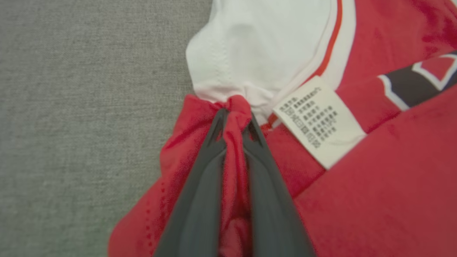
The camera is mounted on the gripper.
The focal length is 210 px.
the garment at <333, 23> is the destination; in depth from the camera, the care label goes farther
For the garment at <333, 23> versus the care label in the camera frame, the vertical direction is up.
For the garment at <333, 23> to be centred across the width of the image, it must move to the left.
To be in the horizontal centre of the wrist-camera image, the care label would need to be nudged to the left.
